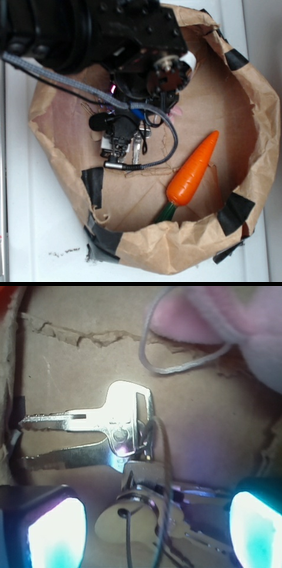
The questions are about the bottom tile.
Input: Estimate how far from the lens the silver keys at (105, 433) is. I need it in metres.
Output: Roughly 0.079 m.
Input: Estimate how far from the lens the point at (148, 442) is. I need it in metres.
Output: Roughly 0.077 m.
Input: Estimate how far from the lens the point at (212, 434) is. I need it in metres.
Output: Roughly 0.073 m.
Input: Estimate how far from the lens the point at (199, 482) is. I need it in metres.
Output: Roughly 0.077 m.
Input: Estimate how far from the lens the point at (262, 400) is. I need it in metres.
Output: Roughly 0.068 m.
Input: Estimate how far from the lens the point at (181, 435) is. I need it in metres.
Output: Roughly 0.075 m.
